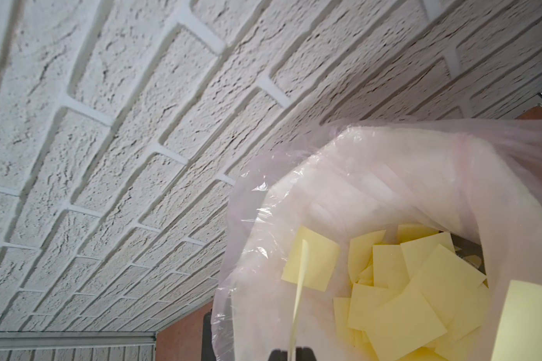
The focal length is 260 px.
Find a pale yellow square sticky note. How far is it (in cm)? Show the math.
Pixel: (402, 324)
Edge pixels: (370, 340), (430, 307)
Size in the image = sqrt((430 - 370)^2 + (340 - 307)^2) = 68 px
Real size ≈ 7.0 cm
Distance from the camera = focal length * real size / size in the image = 260 * 7.0 / 68 = 26.8 cm
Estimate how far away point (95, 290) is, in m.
0.592
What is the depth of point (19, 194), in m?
0.333
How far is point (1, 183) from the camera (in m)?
0.317
